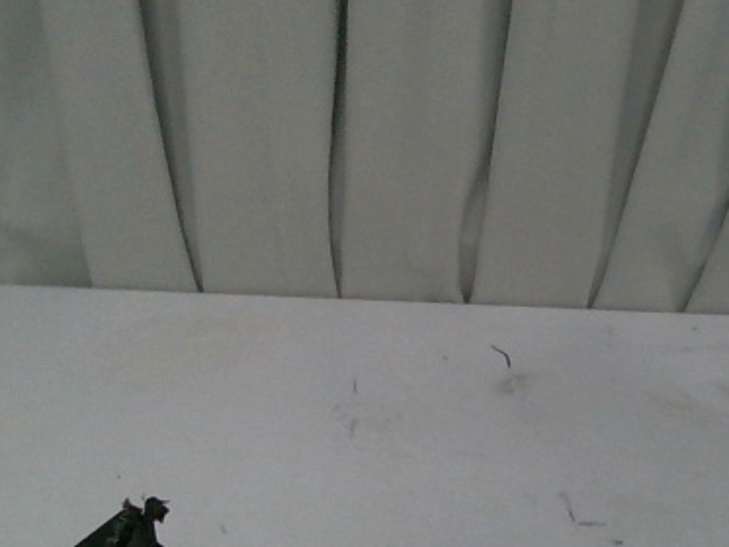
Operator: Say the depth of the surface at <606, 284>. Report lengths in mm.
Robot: 677 millimeters from the camera.
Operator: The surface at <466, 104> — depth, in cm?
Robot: Its depth is about 59.4 centimeters.
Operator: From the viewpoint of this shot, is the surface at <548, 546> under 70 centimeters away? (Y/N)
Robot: Y
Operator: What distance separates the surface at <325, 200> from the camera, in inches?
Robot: Roughly 25.4 inches.
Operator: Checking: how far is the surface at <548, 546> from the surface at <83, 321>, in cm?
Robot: ~42.6 centimeters
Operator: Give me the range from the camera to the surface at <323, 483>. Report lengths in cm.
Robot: Around 48.2 centimeters.
